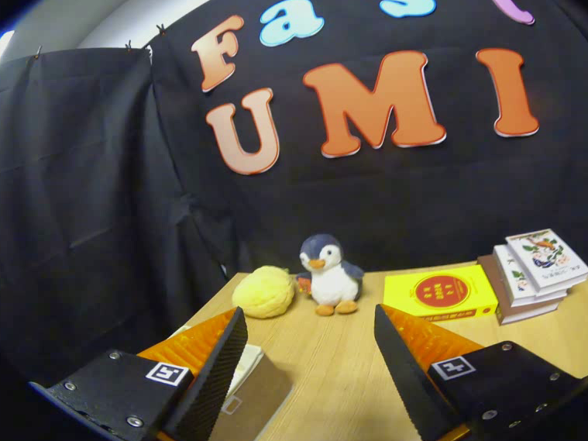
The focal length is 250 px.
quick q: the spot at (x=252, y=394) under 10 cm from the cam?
No
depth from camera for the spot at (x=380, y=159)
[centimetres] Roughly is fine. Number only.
66
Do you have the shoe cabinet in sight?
No
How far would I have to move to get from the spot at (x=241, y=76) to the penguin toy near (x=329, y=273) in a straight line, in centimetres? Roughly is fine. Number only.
79
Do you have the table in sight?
Yes
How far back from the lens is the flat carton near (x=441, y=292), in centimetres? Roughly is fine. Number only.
46
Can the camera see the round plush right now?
Yes
